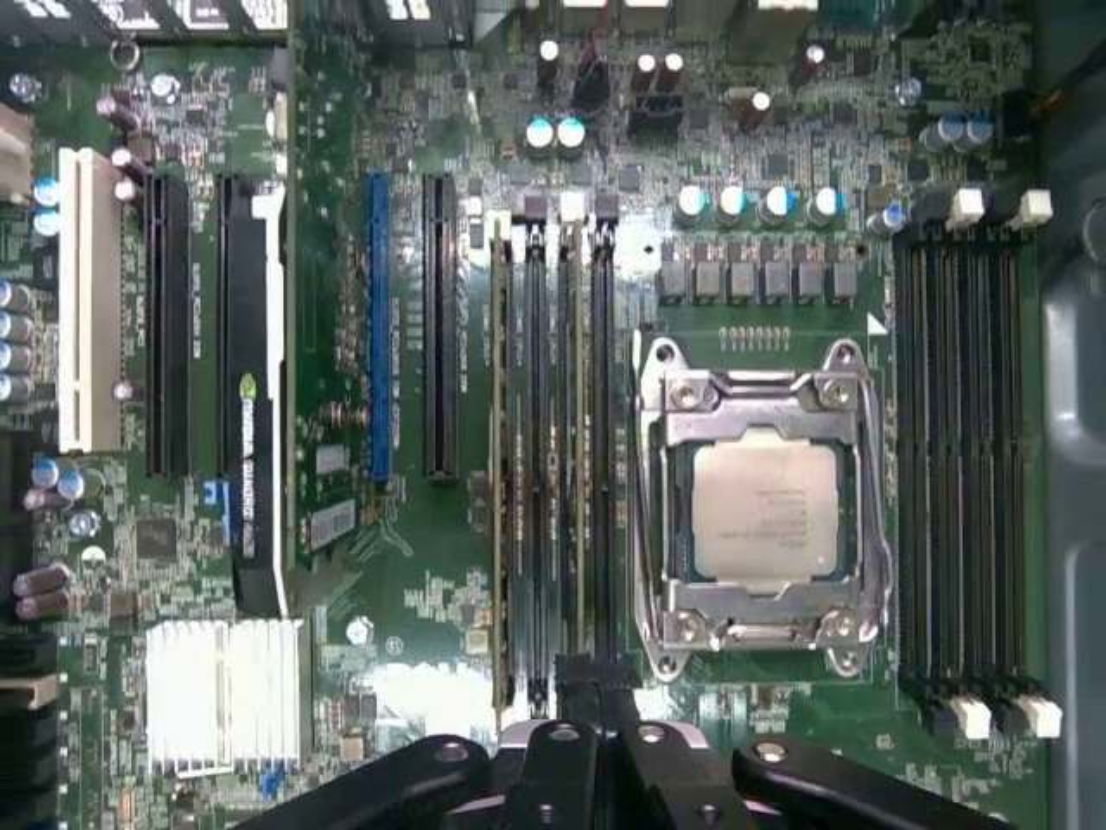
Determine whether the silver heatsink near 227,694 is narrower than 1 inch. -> No.
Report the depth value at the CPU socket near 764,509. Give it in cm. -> Around 20.2 centimeters.
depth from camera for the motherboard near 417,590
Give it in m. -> Around 0.207 meters.
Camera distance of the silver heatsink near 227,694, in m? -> Around 0.196 meters.
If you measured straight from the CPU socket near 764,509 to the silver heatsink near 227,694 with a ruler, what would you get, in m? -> Around 0.165 meters.
